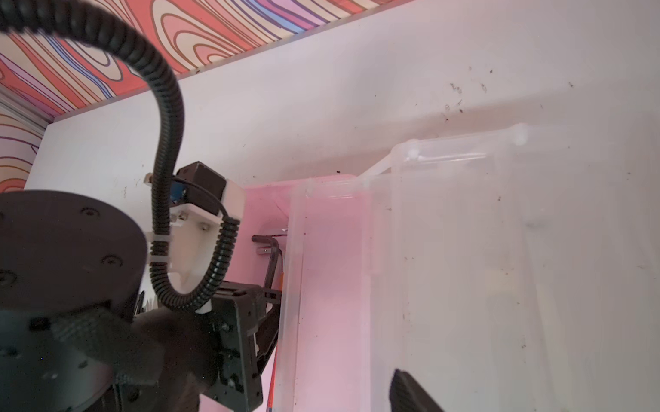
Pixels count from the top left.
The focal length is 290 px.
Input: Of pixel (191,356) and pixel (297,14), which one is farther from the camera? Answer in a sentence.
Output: Pixel (297,14) is further away.
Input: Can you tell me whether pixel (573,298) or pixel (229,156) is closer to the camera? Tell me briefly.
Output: Pixel (573,298), by the look of it.
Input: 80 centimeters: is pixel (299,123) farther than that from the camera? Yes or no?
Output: no
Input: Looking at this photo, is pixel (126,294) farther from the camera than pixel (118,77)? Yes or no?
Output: no
